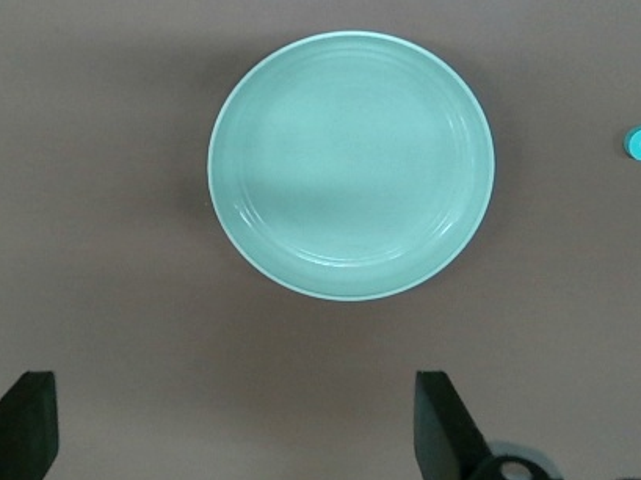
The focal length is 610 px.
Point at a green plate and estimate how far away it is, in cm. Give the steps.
Position in the image: (353, 148)
Opposite edges: (209, 166), (492, 166)
Size in pixels = 492 − 209 = 283 px
Real size ≈ 19.5 cm
Distance = focal length × real size ÷ size in pixels = 610 × 19.5 ÷ 283 = 42.0 cm
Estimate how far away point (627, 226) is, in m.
0.448
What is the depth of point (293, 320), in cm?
48.9
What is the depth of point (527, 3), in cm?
40.6
